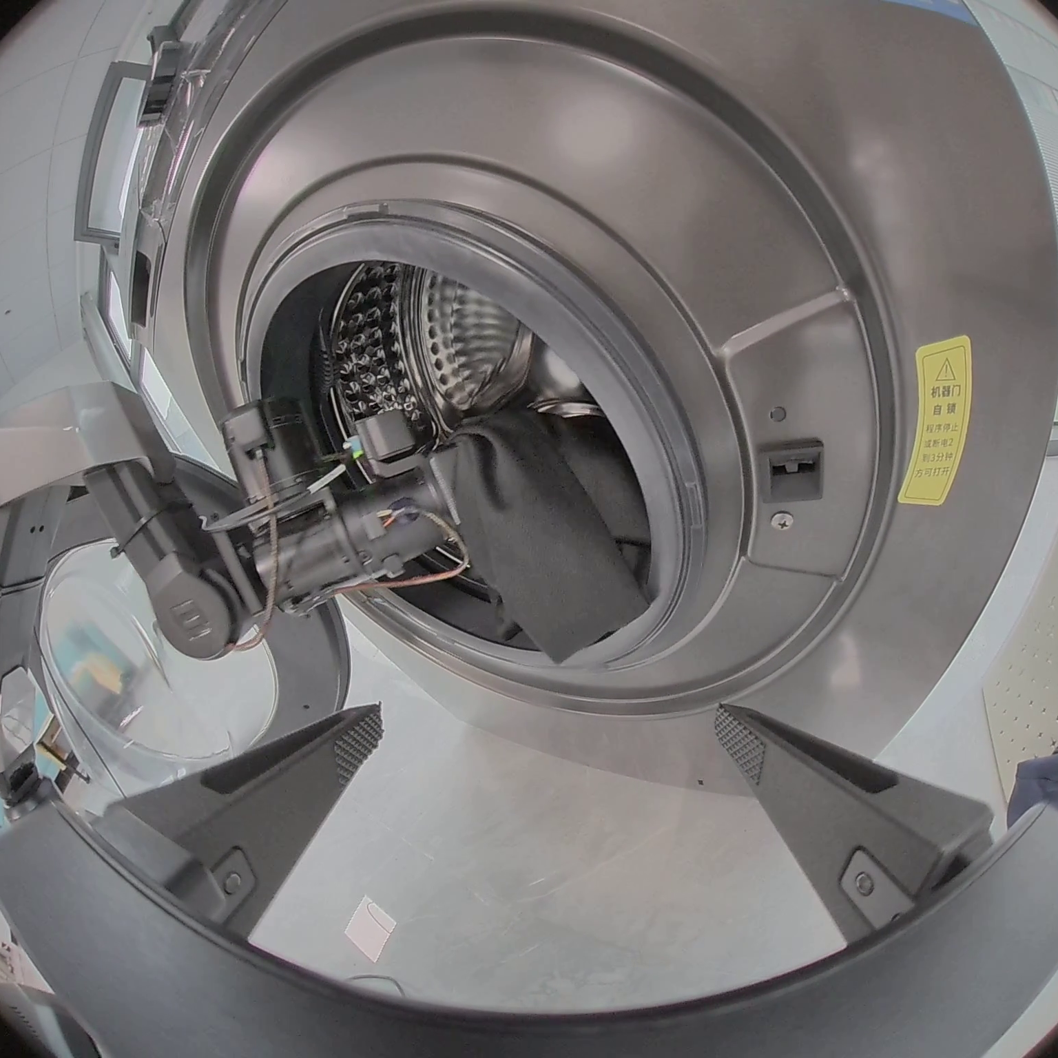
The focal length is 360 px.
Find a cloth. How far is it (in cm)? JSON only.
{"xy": [541, 541], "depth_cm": 16.4}
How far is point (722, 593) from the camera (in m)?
0.156
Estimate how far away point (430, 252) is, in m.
0.100
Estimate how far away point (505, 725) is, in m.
0.461
